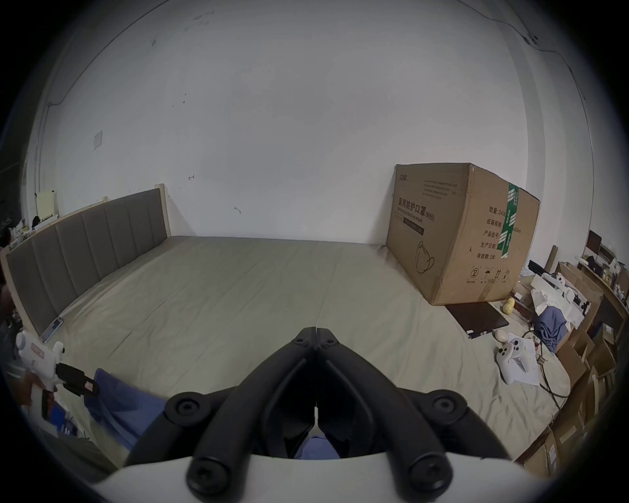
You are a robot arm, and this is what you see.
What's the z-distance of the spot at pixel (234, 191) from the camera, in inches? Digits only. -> 39.8
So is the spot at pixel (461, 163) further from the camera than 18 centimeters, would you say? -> Yes.
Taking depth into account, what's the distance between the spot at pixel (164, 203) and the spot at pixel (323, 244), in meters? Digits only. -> 1.144
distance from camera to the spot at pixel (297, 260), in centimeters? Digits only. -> 84.5
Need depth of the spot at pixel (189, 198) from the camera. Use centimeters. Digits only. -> 102.1
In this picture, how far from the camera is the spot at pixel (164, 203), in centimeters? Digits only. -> 100.6
